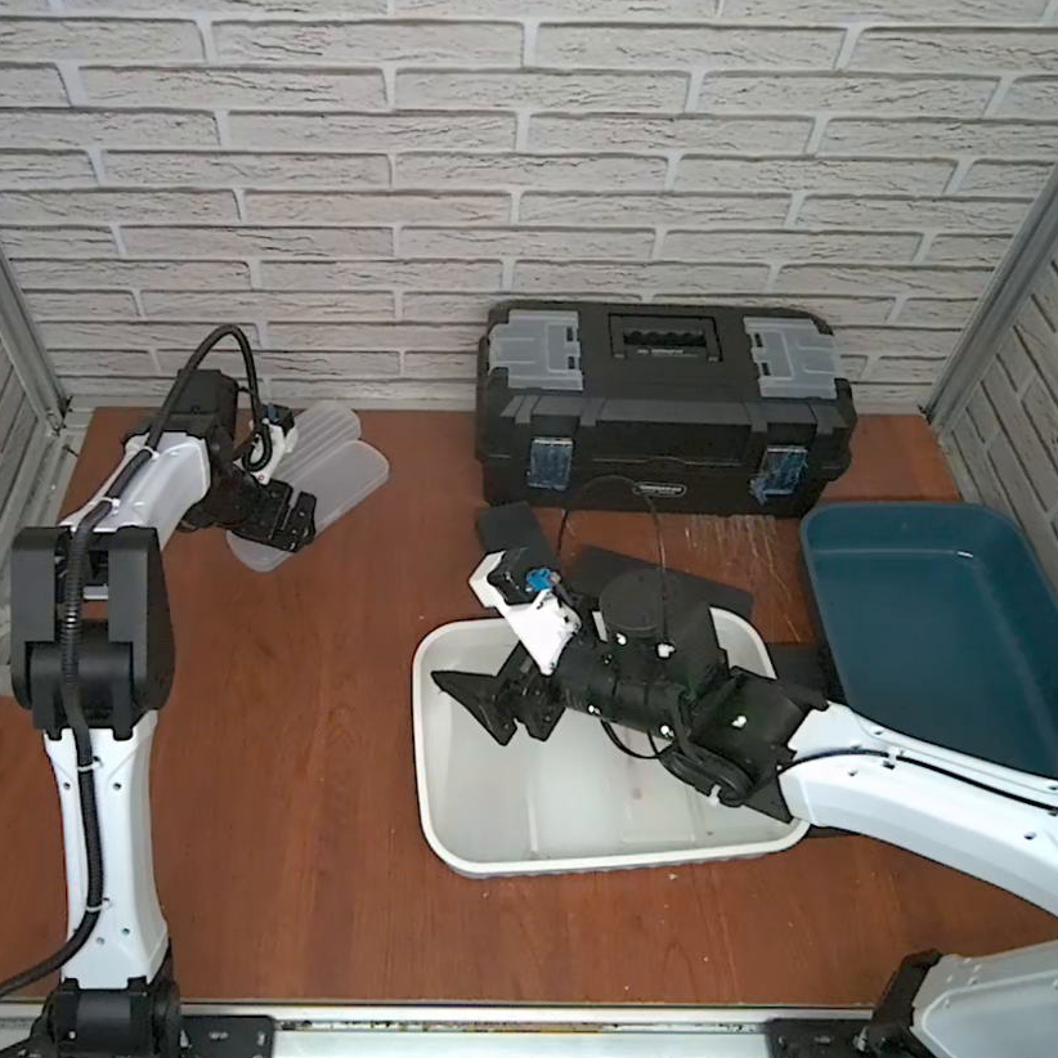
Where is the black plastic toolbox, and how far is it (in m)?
(605, 406), 0.996 m
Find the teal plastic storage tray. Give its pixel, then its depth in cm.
(959, 637), 105.0 cm
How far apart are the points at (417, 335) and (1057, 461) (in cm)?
75.5
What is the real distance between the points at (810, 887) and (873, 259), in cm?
70.9
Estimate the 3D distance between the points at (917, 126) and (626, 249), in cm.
32.2
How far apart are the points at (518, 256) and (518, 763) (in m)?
0.581
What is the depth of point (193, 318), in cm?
117.6
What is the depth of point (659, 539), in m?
1.107
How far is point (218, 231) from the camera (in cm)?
107.7
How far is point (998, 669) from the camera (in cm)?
99.9
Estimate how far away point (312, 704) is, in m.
0.966
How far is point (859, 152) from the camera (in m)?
0.999
